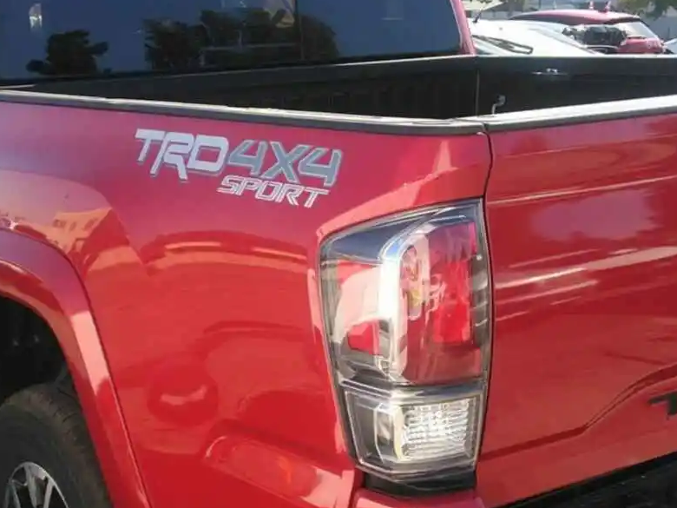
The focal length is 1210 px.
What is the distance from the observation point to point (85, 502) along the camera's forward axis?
265 centimetres

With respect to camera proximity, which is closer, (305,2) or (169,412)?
(169,412)

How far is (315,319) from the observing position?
200 centimetres

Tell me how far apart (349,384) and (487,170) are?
41cm

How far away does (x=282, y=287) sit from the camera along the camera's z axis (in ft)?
6.74

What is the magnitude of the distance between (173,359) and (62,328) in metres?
0.40

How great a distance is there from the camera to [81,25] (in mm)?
3560

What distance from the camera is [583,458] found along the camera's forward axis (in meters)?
2.13

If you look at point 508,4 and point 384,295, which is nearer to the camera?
point 384,295

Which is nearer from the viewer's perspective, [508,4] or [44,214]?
[44,214]

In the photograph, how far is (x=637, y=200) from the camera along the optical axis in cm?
210

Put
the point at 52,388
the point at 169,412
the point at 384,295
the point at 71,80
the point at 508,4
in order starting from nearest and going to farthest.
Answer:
1. the point at 384,295
2. the point at 169,412
3. the point at 52,388
4. the point at 71,80
5. the point at 508,4

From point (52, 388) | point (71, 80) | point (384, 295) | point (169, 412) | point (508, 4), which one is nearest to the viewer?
point (384, 295)

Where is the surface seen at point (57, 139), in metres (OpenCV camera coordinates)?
(-0.62, -0.25, 2.68)

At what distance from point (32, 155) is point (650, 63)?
1.99m

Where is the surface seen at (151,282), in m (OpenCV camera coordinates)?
(-0.36, 0.06, 2.35)

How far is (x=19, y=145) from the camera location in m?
2.83

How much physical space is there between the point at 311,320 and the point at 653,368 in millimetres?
660

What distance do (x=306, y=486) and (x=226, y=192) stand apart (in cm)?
55

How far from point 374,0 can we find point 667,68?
1030 mm

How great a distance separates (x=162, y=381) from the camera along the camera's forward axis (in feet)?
7.71

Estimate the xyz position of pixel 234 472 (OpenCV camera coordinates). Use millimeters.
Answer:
(-191, 403, 2202)

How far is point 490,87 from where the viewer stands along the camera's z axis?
413 cm
